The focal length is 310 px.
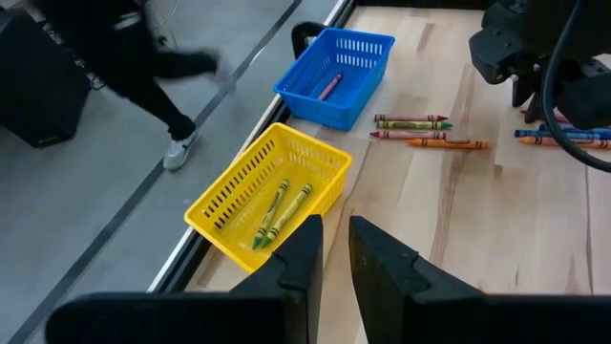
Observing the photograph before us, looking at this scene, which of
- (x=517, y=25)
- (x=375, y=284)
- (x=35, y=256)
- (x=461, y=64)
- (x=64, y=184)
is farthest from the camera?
(x=64, y=184)

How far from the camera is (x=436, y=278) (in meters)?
0.064

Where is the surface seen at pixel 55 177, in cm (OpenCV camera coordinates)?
(-142.7, 1.3, 173.0)

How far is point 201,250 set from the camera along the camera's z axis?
1.131ft

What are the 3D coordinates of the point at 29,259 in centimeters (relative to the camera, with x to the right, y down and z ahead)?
(-130.7, 39.6, 143.4)

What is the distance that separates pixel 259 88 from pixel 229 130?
346 millimetres

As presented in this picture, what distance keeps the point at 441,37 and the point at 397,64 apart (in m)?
0.093

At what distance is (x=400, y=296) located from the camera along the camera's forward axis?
0.204ft

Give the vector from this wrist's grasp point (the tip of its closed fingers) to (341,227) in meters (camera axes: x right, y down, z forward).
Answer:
(0.026, 0.039, 0.230)

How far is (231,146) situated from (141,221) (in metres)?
0.552

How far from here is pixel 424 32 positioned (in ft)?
1.676

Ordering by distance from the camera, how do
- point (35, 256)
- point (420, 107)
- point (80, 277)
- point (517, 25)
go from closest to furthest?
1. point (517, 25)
2. point (420, 107)
3. point (80, 277)
4. point (35, 256)

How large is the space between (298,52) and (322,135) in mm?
221

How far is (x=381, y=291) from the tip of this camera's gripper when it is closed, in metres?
0.038

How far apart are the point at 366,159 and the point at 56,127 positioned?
2.140 m

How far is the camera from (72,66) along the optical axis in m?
2.085

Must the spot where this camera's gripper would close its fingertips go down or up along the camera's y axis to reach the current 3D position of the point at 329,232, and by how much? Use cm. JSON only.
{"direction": "down", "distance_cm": 4.4}

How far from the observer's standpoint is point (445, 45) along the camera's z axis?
19.04 inches

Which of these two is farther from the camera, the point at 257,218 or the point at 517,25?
the point at 257,218

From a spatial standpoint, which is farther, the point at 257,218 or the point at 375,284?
the point at 257,218

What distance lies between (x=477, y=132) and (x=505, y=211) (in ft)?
0.361

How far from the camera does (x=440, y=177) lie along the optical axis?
35.2cm

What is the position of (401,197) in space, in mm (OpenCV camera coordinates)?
(105, 25, 347)

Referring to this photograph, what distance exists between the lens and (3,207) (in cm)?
166.8

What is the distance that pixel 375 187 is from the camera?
0.360m

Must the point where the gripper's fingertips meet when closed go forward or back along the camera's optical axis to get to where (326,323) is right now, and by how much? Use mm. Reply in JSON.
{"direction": "forward", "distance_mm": 177}

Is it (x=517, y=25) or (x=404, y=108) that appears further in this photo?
(x=404, y=108)
